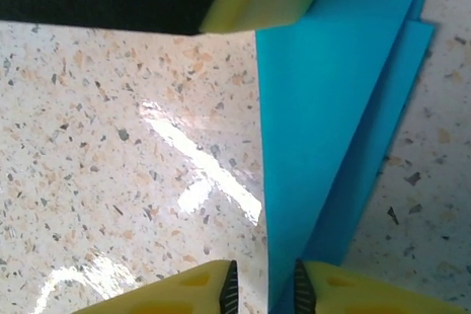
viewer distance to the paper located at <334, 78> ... 9.3 centimeters
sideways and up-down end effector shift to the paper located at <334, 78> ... Right: 1.6 centimeters and up: 4.3 centimeters
